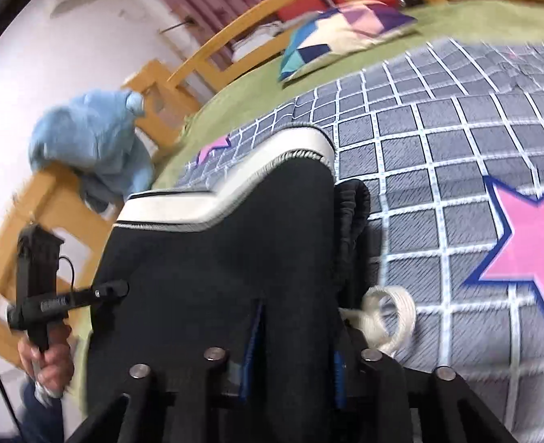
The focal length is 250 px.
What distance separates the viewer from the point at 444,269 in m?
0.122

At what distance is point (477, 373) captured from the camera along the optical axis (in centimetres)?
7.5

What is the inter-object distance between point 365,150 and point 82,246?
83.7cm

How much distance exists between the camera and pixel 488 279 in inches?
3.93

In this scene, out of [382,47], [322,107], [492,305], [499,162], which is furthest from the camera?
[382,47]

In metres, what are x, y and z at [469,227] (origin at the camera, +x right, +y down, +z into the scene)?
(0.127, 0.001, 0.124)

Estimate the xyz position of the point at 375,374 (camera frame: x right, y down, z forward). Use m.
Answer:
(0.031, 0.047, 0.061)

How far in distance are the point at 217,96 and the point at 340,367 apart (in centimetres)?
109.1

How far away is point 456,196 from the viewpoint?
140mm

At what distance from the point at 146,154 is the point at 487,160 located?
885 mm

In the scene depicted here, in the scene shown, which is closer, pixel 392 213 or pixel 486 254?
pixel 486 254

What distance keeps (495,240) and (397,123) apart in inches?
5.74

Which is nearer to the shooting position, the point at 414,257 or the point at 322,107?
the point at 414,257

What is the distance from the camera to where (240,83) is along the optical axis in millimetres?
848

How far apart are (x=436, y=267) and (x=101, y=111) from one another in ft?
2.812

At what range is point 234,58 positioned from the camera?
5.189ft

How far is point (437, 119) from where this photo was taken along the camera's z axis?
18.0cm

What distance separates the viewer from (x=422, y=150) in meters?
0.176

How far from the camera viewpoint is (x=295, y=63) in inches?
19.68

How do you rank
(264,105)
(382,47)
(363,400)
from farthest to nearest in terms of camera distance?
(264,105)
(382,47)
(363,400)

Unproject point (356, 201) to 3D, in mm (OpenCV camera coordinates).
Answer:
(50, -13, 143)

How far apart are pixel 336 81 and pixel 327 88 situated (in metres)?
0.024
